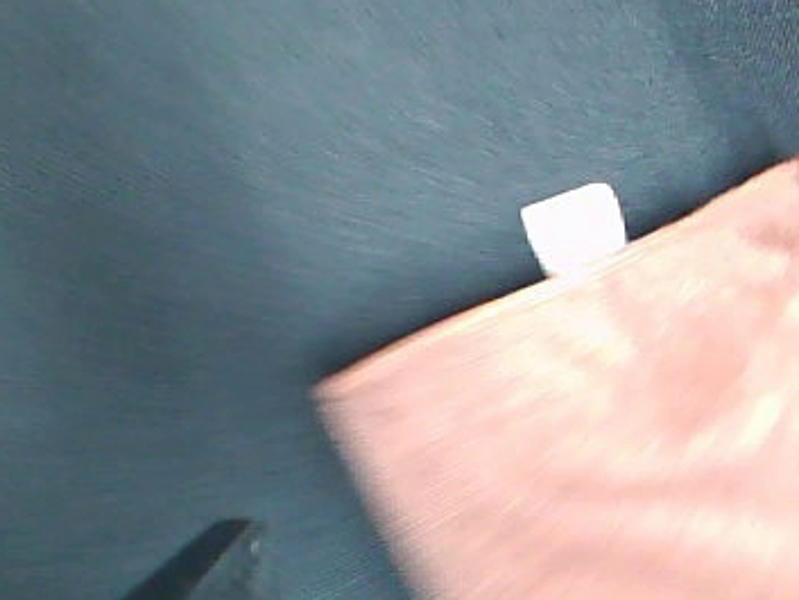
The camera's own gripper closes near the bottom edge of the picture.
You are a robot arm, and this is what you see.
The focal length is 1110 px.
From the end effector fingertips to the tag at pixel (576, 227) it is 23.8 cm.
